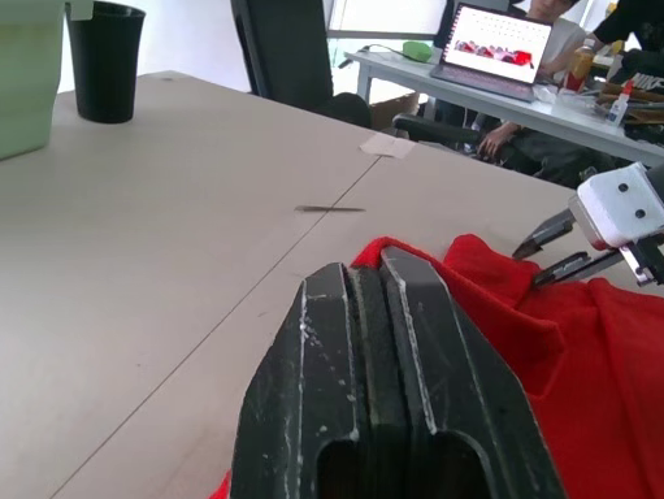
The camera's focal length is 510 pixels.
In this image, which is closer: the laptop located at 497,42 or point 99,458? point 99,458
Depth estimate for point 204,446, please. Round it. 0.24 m
Is point 351,156 nearer to the point the photo was taken from than point 582,222? Answer yes or no. no
Point 204,446 and the laptop located at 497,42: distance? Round it. 1.87 m
Tell me: point 468,361 or point 17,385, which is nearer the camera? point 468,361
what is distance of point 186,385 to the camera
Round it. 0.27 m
